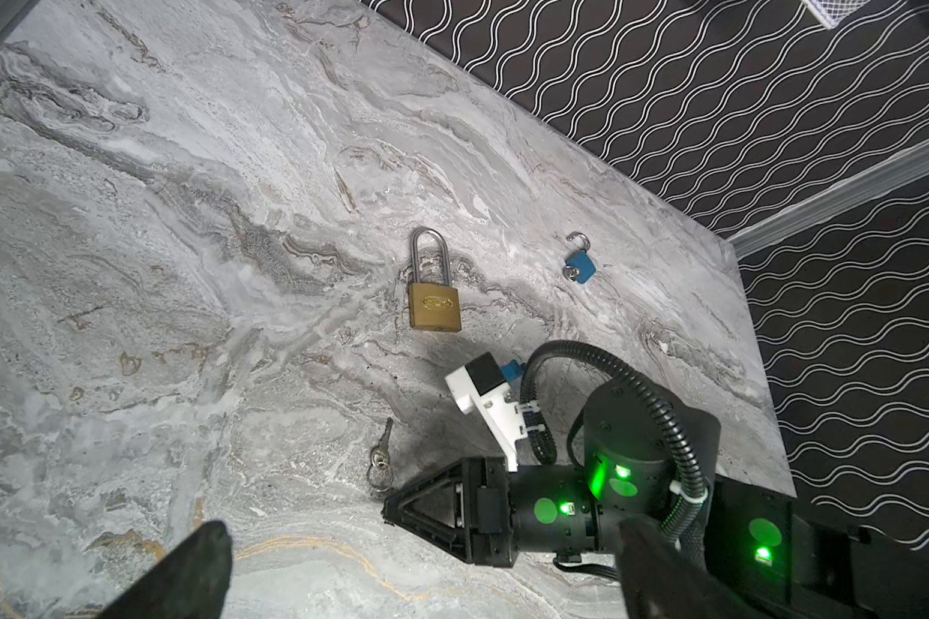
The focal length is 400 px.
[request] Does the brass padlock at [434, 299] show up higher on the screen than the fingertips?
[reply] yes
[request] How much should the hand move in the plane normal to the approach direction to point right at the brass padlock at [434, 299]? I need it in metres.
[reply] 0.013 metres to the right; 0.089 metres down
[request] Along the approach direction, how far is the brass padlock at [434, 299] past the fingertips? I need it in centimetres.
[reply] about 32.7 centimetres
